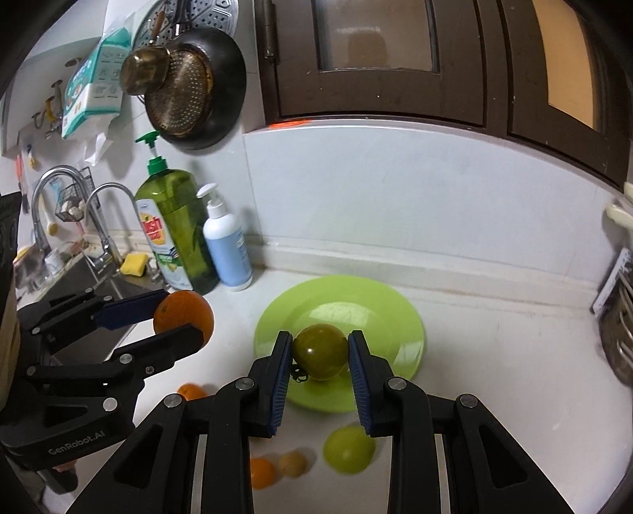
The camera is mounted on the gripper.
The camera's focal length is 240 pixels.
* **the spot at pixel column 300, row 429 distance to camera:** 0.222 meters
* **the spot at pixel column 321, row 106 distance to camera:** 0.326 meters
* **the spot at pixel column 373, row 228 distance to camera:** 0.364 meters
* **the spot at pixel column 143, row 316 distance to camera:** 0.129 meters
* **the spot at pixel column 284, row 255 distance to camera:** 0.431 meters
